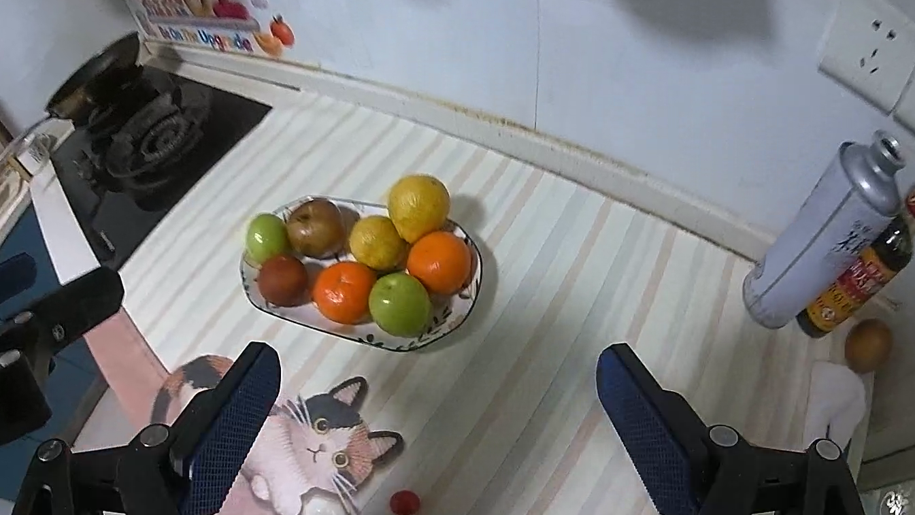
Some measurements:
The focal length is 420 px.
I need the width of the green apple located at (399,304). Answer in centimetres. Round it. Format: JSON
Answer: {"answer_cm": 6}
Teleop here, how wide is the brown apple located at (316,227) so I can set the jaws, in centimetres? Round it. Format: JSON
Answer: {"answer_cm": 6}
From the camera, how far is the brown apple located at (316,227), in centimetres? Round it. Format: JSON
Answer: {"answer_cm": 43}
